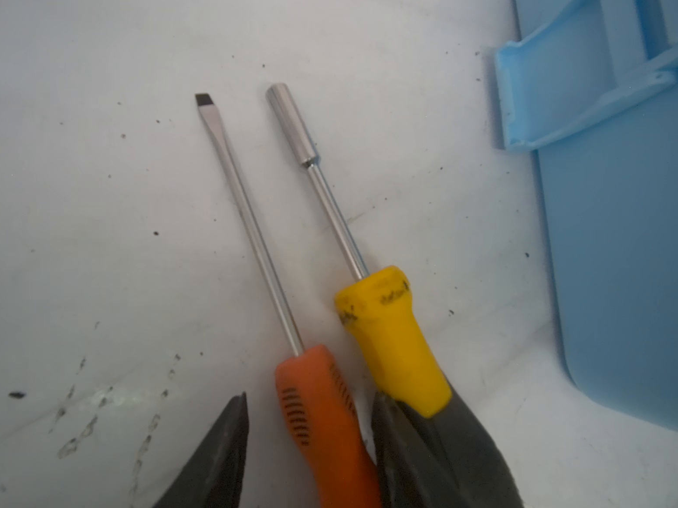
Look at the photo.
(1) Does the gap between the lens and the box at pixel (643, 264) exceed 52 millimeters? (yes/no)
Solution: Yes
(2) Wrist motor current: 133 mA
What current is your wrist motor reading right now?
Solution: My wrist motor current reads 133 mA.
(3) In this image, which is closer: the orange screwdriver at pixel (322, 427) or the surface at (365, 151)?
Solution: The orange screwdriver at pixel (322, 427)
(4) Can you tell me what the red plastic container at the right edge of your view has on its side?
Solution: It's light blue, with a latch.
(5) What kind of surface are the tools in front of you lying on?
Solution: They are lying on a whitish surface with dark specks and smudges.
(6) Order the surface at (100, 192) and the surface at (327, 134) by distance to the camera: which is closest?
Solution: The surface at (100, 192)
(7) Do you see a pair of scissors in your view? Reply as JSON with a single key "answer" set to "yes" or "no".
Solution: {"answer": "no"}
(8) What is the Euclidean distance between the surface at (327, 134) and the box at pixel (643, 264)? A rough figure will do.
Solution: 119 millimeters
